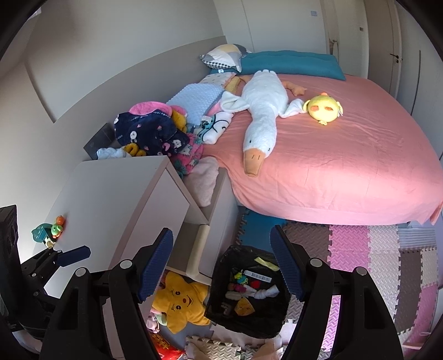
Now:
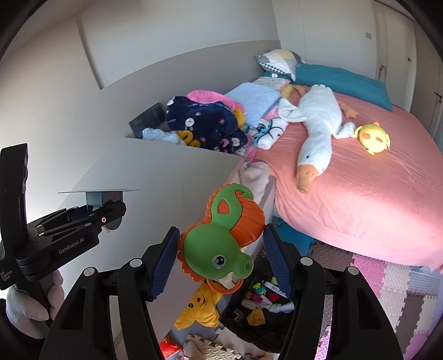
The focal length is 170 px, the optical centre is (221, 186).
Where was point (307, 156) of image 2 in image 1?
[250, 141]
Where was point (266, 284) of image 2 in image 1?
[245, 272]
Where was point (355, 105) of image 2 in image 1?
[302, 81]
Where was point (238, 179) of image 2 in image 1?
[169, 176]
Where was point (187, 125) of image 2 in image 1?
[131, 138]
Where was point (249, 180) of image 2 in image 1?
[198, 176]
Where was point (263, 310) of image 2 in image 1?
[249, 298]
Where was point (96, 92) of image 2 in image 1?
[49, 126]
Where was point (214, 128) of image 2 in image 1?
[153, 135]
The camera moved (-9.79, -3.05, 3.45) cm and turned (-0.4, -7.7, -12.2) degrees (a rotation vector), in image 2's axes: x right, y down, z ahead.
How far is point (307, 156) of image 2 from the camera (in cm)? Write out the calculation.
Match in image 1: (250, 141)
Lens distortion: too large to triangulate
Depth by eye ≈ 59.0 cm
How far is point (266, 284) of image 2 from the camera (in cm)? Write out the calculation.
Match in image 1: (245, 272)
Lens distortion: too large to triangulate
Depth by eye ≈ 75.1 cm
